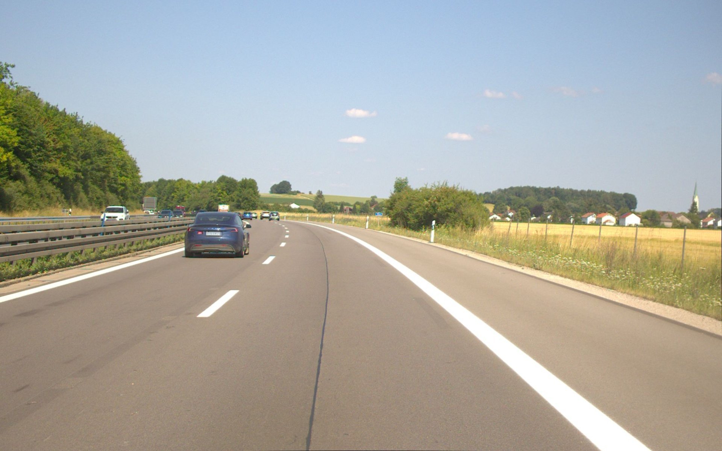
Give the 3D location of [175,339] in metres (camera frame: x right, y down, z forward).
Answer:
(-2.11, 1.36, 14.86)

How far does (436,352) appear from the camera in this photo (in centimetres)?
1360

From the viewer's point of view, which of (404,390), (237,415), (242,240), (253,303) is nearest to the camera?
(237,415)

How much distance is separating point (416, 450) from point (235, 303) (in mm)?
12223

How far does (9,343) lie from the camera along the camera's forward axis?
1426cm

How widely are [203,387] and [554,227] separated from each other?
40.1 meters

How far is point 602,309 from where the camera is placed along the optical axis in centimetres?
1951

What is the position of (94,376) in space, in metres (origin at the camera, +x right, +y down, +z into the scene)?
(-2.36, 1.38, 11.49)

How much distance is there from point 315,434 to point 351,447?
610 mm

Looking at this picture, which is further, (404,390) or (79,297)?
(79,297)

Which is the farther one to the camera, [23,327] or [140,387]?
[23,327]

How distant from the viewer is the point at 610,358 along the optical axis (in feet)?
43.0

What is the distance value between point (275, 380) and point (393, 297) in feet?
34.8

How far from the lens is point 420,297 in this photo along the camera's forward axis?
857 inches

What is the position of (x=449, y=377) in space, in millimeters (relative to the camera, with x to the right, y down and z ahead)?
(815, 1388, 11492)

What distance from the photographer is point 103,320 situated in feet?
56.1

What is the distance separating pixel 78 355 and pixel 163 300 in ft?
24.8

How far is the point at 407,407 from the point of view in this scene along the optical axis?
9.86m

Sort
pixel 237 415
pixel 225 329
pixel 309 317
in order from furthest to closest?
pixel 309 317
pixel 225 329
pixel 237 415

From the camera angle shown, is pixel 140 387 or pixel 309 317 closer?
pixel 140 387

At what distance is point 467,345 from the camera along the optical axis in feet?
46.5

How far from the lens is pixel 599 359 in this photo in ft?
43.0

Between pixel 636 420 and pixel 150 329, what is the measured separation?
26.6ft
